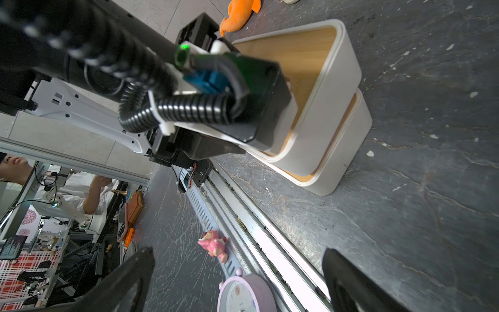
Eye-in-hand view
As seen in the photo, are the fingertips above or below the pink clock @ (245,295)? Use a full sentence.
The fingertips appear above the pink clock @ (245,295) in the photo.
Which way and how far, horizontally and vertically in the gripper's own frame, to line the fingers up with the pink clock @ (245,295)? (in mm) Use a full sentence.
The in-plane displacement from the gripper axis to the pink clock @ (245,295) amounts to 5 millimeters to the right and 183 millimeters down.
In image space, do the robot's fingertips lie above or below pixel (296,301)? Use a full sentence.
The robot's fingertips appear above pixel (296,301) in the shot.
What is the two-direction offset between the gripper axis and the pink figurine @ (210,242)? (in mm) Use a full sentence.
The in-plane displacement from the gripper axis to the pink figurine @ (210,242) amounts to 58 millimeters to the left and 188 millimeters down.
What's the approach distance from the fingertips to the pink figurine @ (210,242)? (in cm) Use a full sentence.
The along-axis distance from the fingertips to the pink figurine @ (210,242) works out to 16.0 centimeters.
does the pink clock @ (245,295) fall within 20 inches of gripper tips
yes
